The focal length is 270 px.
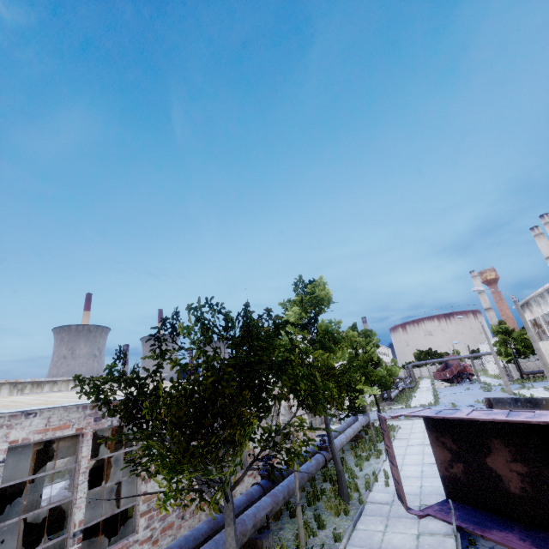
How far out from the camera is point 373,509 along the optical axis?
1039 cm

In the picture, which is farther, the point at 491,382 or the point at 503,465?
the point at 491,382

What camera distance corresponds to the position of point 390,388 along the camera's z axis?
78.4 feet

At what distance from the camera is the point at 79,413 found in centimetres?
798

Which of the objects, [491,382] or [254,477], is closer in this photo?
[254,477]

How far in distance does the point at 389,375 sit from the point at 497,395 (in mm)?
20390

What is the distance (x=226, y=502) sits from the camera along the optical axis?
597cm

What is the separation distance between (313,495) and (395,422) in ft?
59.7

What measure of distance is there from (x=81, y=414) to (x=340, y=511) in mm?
9854

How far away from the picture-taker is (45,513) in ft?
48.0

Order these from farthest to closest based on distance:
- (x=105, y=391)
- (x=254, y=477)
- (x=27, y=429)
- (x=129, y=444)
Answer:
(x=129, y=444), (x=254, y=477), (x=27, y=429), (x=105, y=391)

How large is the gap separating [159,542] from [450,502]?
10063mm

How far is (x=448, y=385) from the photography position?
55.5 meters

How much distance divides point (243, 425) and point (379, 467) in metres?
14.4

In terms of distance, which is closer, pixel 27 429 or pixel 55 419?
pixel 27 429

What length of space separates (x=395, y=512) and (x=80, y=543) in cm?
995

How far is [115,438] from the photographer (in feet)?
20.4

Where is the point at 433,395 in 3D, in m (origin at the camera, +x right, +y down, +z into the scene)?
(24.04, 18.21, 41.47)

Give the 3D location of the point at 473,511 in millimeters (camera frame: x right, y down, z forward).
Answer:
(6522, 7790, 9016)

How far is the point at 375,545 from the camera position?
324 inches

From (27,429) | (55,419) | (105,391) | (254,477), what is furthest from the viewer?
(254,477)

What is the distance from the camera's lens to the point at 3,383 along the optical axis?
906 inches

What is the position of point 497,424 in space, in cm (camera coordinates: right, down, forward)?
(705, 474, 869)
